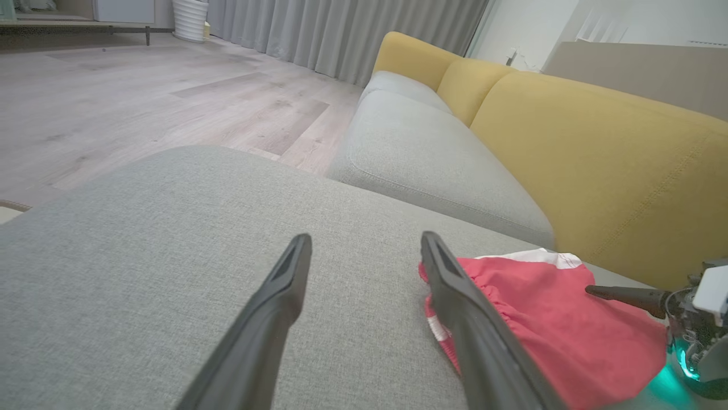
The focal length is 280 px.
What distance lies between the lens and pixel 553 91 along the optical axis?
928mm

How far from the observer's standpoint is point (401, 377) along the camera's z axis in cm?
19.5

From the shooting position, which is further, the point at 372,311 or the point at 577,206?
the point at 577,206

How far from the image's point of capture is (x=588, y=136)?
2.309 ft

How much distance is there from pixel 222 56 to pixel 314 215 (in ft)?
9.57

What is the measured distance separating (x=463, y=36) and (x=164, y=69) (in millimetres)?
3011

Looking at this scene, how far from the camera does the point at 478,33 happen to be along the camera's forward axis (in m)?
2.92

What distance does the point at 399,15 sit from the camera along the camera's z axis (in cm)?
307.5

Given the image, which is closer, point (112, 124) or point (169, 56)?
point (112, 124)

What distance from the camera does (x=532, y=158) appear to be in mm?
893

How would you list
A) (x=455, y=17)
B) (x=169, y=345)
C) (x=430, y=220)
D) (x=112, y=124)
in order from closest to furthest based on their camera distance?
1. (x=169, y=345)
2. (x=430, y=220)
3. (x=112, y=124)
4. (x=455, y=17)

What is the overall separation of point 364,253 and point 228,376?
0.24m

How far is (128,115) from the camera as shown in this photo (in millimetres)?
1121

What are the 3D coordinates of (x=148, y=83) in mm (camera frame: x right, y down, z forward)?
(-1168, -724, 1458)

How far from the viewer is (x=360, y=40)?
323.1 cm

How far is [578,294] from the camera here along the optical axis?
32.3cm

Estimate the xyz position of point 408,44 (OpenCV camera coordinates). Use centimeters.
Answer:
(40.1, -154.7, 246.8)

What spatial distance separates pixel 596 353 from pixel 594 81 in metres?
1.40

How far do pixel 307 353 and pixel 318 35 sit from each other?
149.20 inches

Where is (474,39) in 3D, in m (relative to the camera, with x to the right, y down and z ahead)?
(1.207, -1.937, 2.979)

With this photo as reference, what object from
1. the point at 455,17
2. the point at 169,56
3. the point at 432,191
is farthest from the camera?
the point at 455,17

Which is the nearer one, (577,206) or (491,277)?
(491,277)

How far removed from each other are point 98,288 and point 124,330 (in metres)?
0.04
